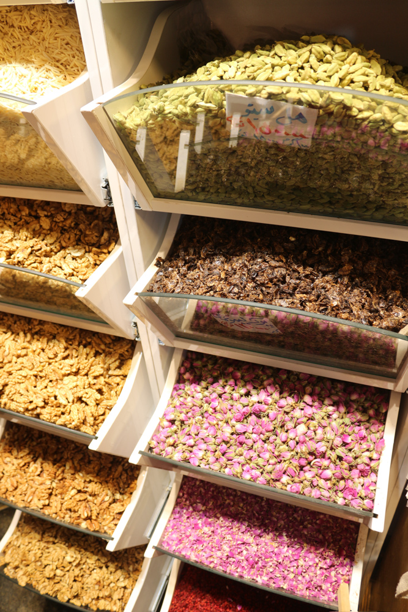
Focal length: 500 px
Q1. Estimate the actual length of the paper price tag at (x=270, y=120). A rough figure will do.
A1. Roughly 0.10 m at its longest.

Q2. Give the true size of the display bin at (x=263, y=488) along its longest axis. A rough figure will do.
A2. I'd put the display bin at (x=263, y=488) at 0.38 m.

Q3. Let me know the depth of the display bin at (x=263, y=488). A rough figure will do.
A3. Close to 0.75 m.

Q4. Tell me the distance between the camera and the bulk food container at (x=285, y=440). A rough figure will do.
A4. That's 0.78 m.

